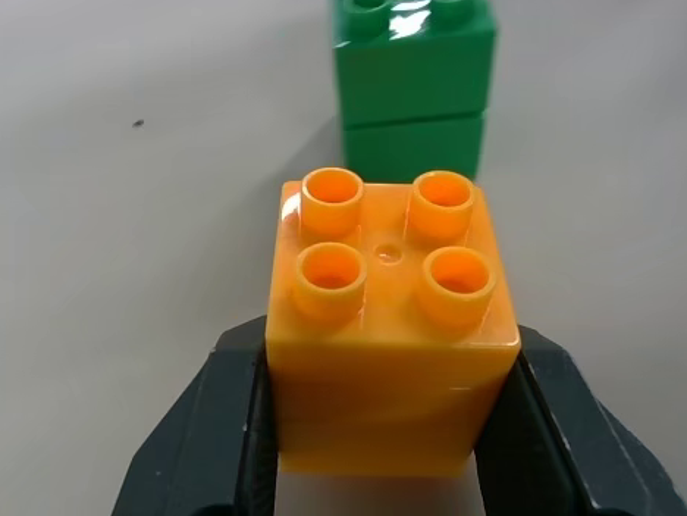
[request] Less than 10 centimeters from the camera: is that where the surface at [476, 425] is? Yes or no?
[reply] Yes.
[request] Which is at less depth: the surface at [303, 225] or the green cube located at [414, 55]?
[reply] surface at [303, 225]
[request] What's the depth to the surface at [448, 269], in cm? No need to be exact. Digits only.
[reply] 8
[request] Estimate the camera's range to the surface at [228, 405]. Answer in cm. No need to be exact. Digits only.
[reply] 7
